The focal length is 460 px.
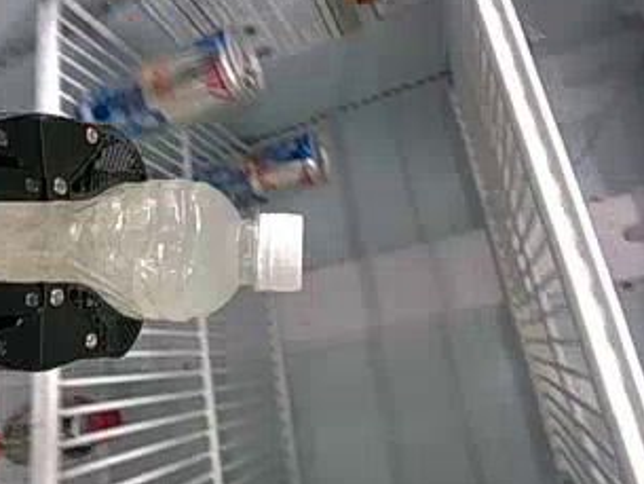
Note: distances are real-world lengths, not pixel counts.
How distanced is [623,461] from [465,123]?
43.7 centimetres

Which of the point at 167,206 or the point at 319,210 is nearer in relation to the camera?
the point at 167,206

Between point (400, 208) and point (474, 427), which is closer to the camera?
point (474, 427)

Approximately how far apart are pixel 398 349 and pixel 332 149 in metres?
0.269

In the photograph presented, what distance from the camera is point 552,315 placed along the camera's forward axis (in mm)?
327

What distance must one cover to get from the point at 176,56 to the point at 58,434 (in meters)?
0.244

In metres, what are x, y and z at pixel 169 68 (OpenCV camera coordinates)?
(-0.102, -0.116, 0.299)

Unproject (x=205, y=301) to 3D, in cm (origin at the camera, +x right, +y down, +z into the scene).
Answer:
(-4.0, 2.0, 15.5)

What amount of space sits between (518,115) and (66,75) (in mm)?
319

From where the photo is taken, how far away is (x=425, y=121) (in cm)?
58.1

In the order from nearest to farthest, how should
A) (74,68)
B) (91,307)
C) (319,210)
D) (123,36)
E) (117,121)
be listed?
(91,307), (117,121), (74,68), (123,36), (319,210)

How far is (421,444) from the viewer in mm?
517

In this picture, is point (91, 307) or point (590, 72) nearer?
point (91, 307)

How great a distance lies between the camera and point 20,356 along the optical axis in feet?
0.398

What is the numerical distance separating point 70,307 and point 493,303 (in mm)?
447

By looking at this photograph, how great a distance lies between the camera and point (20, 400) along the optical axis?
52.2 centimetres

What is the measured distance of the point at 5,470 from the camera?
0.519 meters

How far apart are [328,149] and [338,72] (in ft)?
0.383

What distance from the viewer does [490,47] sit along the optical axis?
209 mm

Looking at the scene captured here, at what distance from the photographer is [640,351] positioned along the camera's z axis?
47.0 cm

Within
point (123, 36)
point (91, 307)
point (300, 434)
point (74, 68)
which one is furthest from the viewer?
point (300, 434)

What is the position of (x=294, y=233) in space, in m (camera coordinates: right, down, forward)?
(-0.010, -0.003, 0.163)

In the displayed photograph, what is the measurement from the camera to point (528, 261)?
0.338 metres
